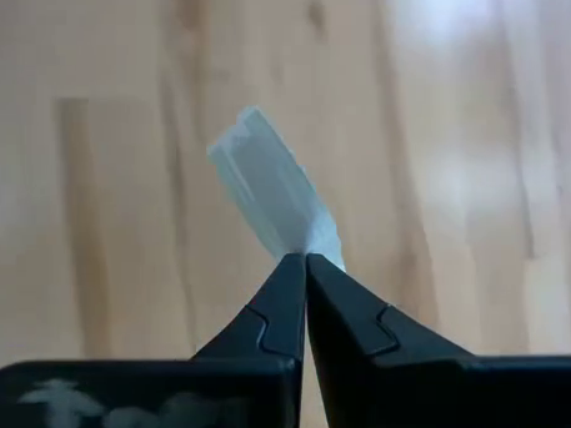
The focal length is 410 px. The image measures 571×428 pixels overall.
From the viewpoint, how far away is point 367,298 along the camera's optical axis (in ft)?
0.26

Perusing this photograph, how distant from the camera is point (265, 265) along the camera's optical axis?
0.20 metres

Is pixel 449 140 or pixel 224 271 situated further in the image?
pixel 449 140

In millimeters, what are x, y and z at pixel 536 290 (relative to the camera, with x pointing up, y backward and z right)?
(-51, -277, 169)

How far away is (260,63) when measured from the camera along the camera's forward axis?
7.82 inches

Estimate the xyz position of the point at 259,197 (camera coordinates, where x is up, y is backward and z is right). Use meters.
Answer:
(0.005, -0.112, -0.007)

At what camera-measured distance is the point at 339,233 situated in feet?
0.70

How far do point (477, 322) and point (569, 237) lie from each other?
106 millimetres

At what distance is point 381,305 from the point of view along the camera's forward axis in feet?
0.25

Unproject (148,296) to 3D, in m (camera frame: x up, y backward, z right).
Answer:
(-0.035, -0.173, -0.059)

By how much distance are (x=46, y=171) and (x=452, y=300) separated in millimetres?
224

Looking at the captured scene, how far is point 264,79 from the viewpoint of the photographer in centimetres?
19.9

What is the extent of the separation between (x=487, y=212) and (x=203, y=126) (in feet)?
0.61

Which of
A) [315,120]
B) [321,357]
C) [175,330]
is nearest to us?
[321,357]

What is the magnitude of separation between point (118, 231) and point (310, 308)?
109 millimetres

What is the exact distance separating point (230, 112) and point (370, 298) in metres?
0.14

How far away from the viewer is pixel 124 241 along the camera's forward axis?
0.557ft

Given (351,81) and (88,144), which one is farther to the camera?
(351,81)

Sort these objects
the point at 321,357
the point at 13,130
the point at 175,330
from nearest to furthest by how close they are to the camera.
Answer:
1. the point at 321,357
2. the point at 13,130
3. the point at 175,330

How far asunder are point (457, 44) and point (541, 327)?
7.71 inches

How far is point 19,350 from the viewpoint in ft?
0.50

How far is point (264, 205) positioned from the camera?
0.11 m
